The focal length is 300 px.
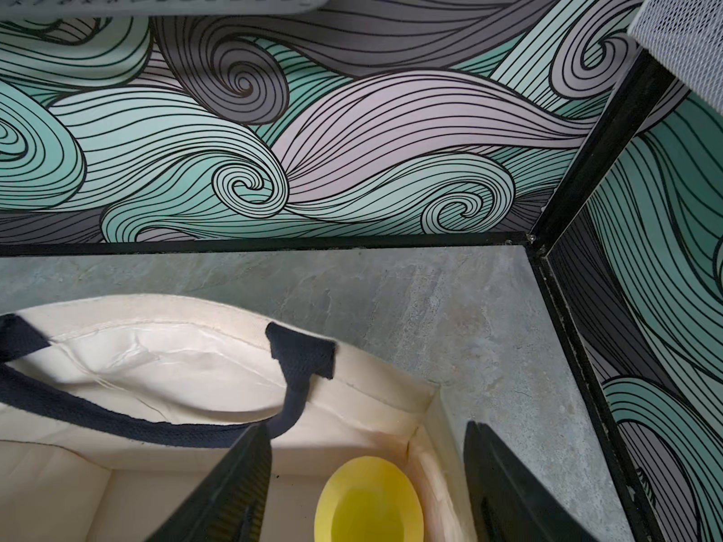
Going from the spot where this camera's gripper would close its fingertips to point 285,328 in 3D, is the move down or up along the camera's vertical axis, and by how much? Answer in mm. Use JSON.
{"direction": "up", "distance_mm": 22}

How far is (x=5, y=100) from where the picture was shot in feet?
1.190

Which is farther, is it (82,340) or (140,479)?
(140,479)

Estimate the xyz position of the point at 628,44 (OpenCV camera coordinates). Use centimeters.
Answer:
(28.4, -22.6, 32.2)

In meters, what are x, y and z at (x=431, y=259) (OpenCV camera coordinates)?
(0.113, -0.018, 0.489)

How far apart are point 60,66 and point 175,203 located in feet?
0.619

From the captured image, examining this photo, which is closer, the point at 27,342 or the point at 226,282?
the point at 27,342

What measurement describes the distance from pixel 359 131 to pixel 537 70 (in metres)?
0.213

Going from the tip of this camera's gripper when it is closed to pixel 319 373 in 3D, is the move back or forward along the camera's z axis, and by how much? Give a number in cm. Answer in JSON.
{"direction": "forward", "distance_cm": 6.3}

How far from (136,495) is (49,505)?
6.6 centimetres

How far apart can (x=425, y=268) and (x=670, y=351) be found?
287 mm

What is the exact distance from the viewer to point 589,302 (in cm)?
43.4

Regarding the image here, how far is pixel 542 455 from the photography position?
13.30 inches

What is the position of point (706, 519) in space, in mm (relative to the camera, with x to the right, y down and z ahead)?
(337, 227, 299)

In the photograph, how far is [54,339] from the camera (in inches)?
6.75

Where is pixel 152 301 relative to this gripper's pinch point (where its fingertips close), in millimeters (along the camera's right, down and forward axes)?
(-113, -35, 69)

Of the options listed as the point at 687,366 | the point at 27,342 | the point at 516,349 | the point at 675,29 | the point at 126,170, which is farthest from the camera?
the point at 126,170

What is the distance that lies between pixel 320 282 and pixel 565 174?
0.395 metres

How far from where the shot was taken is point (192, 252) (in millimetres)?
515

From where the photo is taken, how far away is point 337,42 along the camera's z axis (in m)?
0.323

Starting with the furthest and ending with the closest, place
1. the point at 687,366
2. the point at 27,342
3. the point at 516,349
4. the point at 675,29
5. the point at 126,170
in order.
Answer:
the point at 126,170 → the point at 516,349 → the point at 687,366 → the point at 675,29 → the point at 27,342

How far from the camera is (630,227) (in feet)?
1.194

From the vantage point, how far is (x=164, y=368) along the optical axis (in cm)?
20.3

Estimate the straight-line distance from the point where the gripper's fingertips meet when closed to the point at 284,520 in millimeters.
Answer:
281

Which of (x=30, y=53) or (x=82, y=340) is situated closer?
(x=82, y=340)

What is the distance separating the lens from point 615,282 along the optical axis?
38.7cm

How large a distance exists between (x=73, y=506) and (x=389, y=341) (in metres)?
0.347
